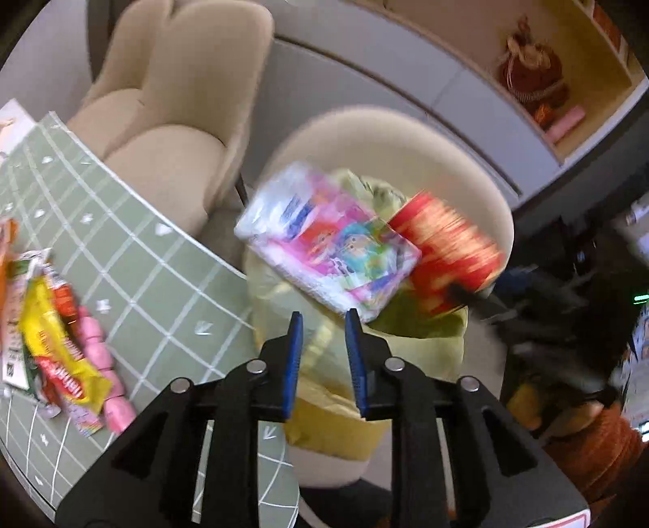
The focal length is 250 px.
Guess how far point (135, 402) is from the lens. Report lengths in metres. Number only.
0.141

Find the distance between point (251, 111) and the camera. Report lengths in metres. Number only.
0.571

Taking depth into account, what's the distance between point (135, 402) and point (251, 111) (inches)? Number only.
26.7

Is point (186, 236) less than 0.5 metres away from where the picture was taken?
Yes

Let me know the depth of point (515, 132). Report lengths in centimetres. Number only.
47.7

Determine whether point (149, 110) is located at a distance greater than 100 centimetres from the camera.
No

